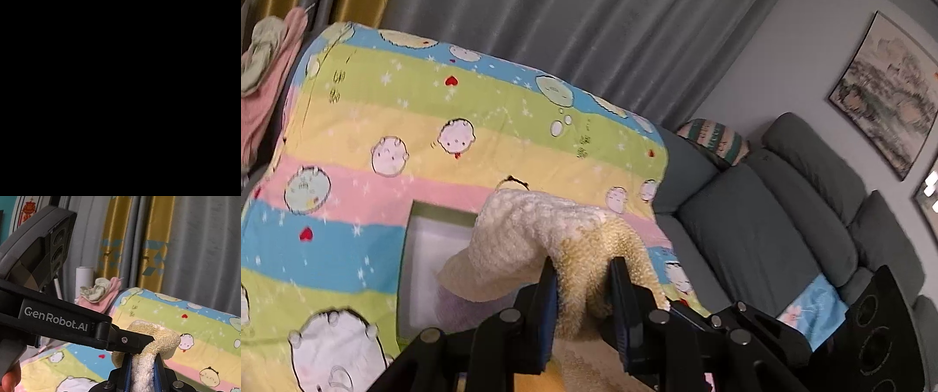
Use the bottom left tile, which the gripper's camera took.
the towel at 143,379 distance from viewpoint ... 8.8 centimetres
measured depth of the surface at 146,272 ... 106.9 centimetres
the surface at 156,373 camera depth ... 8.2 centimetres
